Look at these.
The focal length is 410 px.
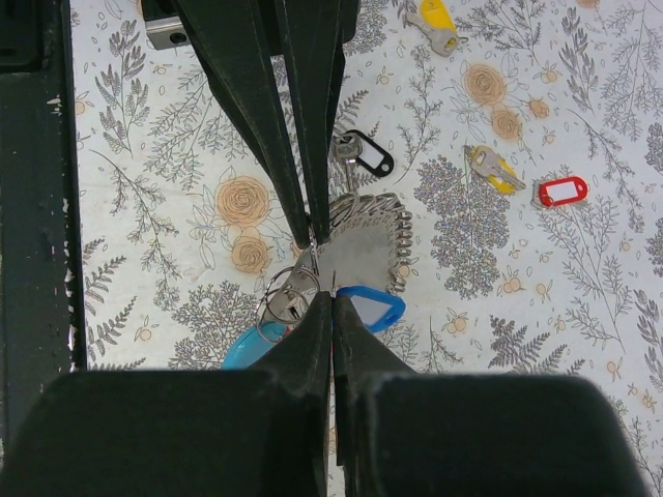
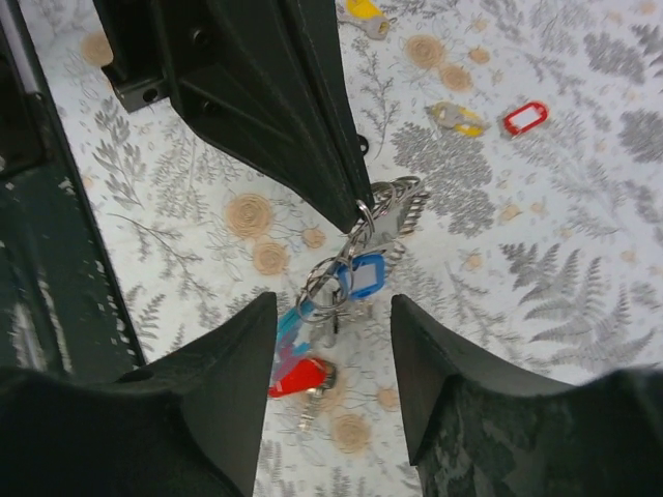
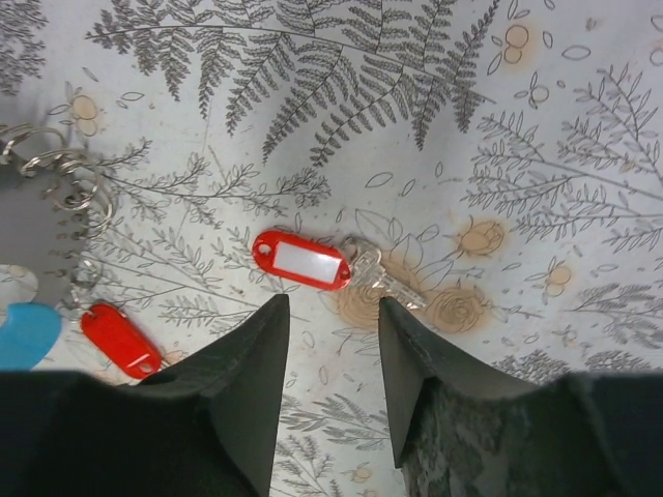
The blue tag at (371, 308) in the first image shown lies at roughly 164 mm from the camera.
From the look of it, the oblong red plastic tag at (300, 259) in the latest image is 191 mm from the camera.
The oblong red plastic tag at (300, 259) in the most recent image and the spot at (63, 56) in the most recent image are 128 mm apart.
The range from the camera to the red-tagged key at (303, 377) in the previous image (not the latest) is 300 mm.
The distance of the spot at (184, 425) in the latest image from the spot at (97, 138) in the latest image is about 165 mm.
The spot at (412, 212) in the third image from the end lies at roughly 327 mm from the camera.
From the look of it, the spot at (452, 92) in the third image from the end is 352 mm from the camera.
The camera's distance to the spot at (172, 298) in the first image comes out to 285 mm.
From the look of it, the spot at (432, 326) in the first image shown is 314 mm from the camera.
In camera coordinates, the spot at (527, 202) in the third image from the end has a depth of 347 mm.
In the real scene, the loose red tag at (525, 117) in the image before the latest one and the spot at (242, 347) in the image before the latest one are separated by 378 mm, point to point.
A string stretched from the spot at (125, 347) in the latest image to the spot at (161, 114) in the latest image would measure 121 mm.
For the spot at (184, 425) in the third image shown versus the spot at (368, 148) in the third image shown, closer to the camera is the spot at (184, 425) in the third image shown.
